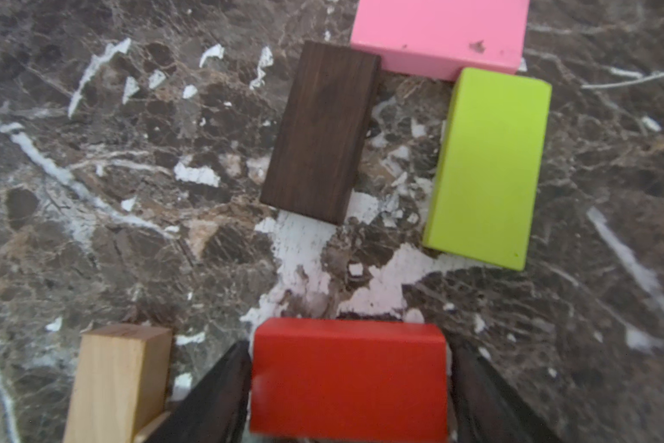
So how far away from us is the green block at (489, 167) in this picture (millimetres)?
95
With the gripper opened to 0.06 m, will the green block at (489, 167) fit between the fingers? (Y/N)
Y
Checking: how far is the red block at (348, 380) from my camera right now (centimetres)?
8.7
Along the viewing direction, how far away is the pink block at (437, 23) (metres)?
0.104
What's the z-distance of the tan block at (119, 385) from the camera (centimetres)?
9.7
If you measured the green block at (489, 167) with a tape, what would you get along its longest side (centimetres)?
6.0
